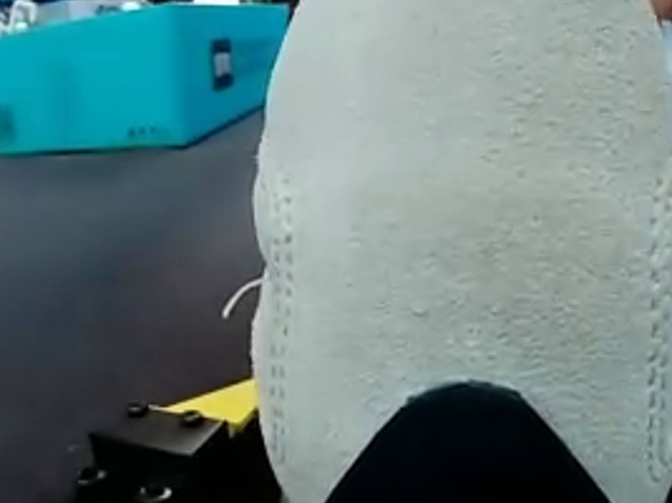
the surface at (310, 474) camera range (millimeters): 77
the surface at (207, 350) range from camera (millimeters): 194
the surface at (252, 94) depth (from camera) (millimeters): 656
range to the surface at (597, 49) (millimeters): 62
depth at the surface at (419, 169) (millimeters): 68
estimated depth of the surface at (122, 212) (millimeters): 345
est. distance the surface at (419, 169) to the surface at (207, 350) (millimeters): 147
